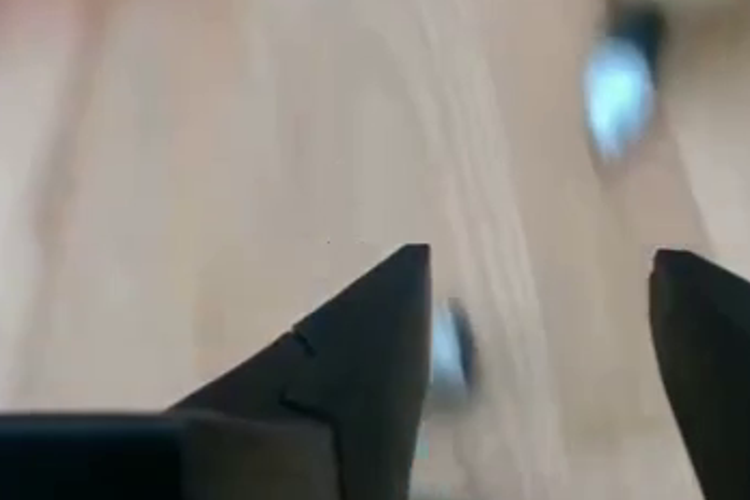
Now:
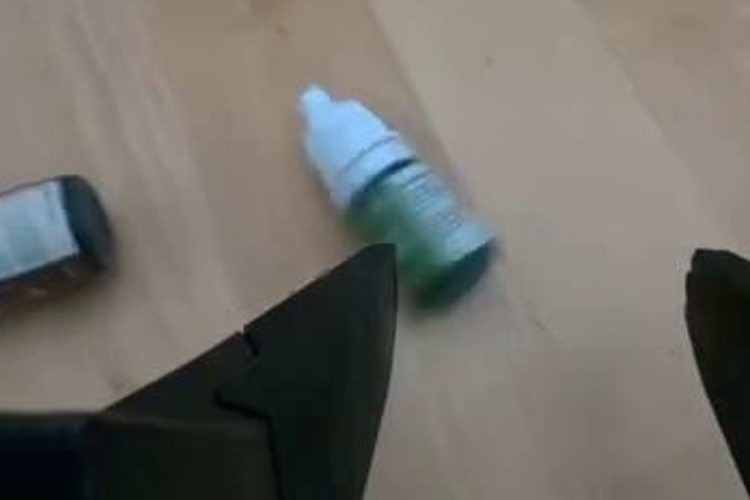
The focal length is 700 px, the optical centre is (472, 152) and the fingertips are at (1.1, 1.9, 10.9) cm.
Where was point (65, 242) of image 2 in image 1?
[458, 373]
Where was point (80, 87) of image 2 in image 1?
[465, 240]
